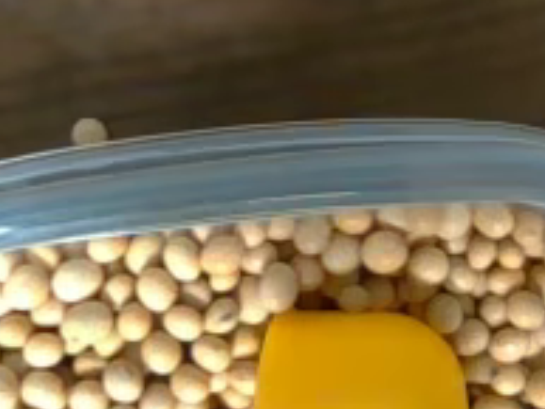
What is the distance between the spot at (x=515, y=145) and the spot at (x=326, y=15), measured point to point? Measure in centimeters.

7.5 centimeters

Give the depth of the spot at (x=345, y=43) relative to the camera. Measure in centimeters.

19.5 centimeters

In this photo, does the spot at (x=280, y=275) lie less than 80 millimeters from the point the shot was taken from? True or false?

False

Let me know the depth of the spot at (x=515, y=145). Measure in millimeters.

129 millimeters

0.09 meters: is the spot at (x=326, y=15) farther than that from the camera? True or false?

True

